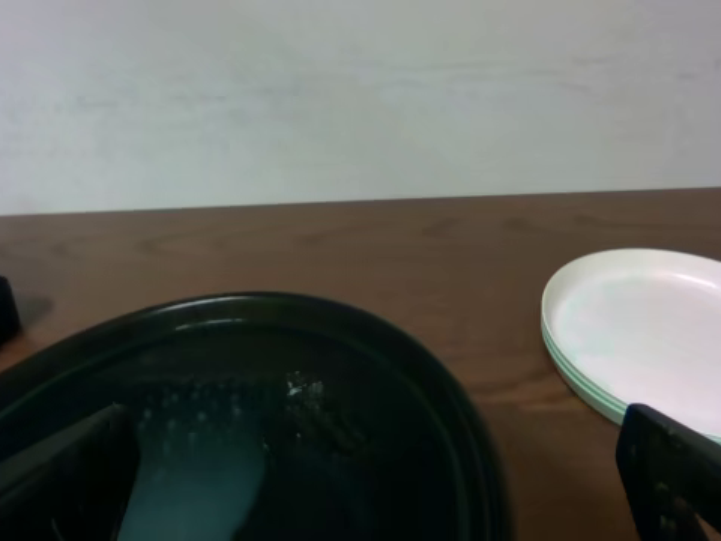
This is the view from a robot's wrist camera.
* **lateral correction for the black tray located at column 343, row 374:** Left
